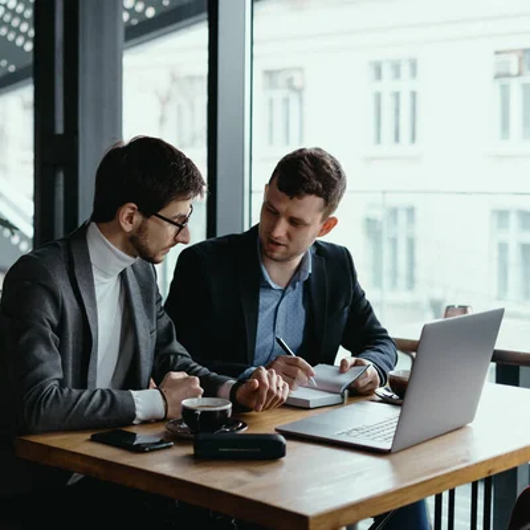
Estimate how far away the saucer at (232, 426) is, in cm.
187.5
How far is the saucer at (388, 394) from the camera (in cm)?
217.5
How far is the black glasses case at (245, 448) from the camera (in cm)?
168.1
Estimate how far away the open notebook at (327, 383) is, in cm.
217.6
